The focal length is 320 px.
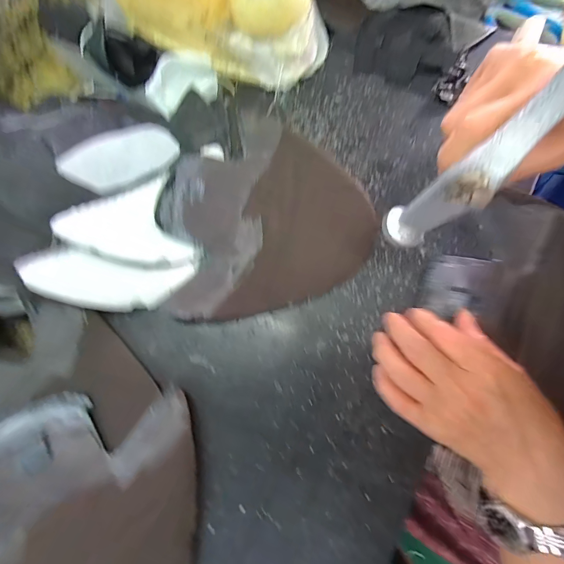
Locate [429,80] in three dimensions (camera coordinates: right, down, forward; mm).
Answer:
(151, -205, 323)

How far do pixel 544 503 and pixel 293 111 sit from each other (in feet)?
1.197

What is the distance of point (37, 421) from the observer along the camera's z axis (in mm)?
235

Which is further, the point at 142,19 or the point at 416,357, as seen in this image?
the point at 142,19

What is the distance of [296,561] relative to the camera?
0.221 meters

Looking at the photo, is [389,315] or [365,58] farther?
[365,58]

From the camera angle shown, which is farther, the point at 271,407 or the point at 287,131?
the point at 287,131

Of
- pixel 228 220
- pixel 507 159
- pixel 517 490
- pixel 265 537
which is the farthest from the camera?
pixel 228 220

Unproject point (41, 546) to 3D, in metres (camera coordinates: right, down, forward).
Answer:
(-0.164, 0.180, 0.216)

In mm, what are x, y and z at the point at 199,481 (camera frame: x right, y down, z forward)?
(-61, 146, 231)

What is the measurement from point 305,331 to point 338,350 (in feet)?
0.100

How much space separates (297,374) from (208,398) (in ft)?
0.239

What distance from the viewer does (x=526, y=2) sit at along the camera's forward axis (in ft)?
1.225

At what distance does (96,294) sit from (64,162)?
0.378 ft

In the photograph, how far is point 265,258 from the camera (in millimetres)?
277

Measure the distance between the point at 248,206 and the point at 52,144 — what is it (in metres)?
0.175

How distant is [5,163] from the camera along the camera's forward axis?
0.847ft

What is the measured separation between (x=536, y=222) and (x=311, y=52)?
0.859 feet

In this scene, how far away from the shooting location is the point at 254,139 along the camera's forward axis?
30.7cm

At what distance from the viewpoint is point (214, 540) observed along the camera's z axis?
8.80 inches

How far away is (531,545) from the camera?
19.1cm

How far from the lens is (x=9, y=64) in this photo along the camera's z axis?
33.5cm

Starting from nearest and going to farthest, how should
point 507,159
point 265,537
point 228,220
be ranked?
point 507,159
point 265,537
point 228,220
